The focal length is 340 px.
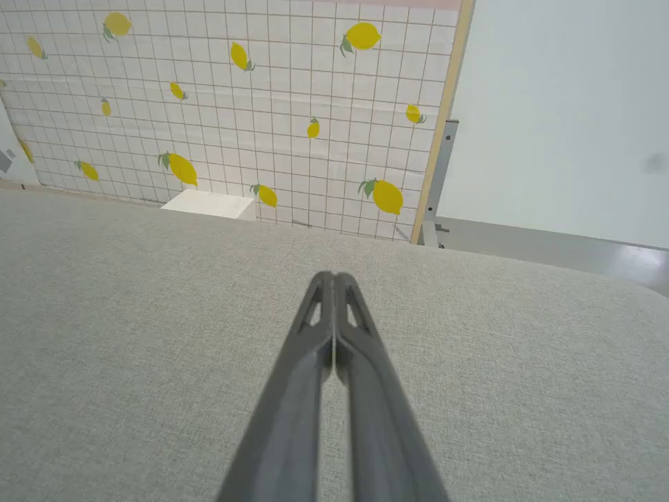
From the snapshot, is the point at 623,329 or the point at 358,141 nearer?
the point at 623,329

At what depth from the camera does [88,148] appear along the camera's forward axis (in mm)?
1001

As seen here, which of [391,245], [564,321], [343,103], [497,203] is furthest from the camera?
[497,203]

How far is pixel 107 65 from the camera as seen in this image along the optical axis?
0.848 meters

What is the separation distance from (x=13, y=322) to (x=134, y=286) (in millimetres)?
95

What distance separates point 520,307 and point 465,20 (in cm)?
62.0

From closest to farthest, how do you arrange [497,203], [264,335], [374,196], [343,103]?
[264,335] → [343,103] → [374,196] → [497,203]

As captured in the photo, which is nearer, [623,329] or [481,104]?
[623,329]

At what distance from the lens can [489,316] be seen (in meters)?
0.326

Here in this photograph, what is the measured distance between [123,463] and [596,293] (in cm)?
46.3

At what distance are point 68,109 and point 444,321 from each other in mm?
1166

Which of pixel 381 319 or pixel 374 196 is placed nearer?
pixel 381 319

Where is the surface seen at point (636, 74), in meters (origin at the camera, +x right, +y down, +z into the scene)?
(0.727, -0.423, 0.818)

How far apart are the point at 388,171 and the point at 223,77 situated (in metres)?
0.465

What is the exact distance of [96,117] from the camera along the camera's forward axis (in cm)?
93.7

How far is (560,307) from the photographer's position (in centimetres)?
35.1

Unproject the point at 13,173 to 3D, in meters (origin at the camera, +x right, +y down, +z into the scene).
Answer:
(-1.109, -0.269, 1.114)

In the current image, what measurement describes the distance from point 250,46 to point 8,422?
808 mm

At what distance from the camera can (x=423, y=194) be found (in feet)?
2.915

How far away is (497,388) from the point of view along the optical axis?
0.259m

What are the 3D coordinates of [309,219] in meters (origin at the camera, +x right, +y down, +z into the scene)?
(-0.072, -0.091, 0.986)

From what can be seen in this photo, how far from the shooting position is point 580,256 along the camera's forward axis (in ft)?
3.643

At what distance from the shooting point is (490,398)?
0.823 feet
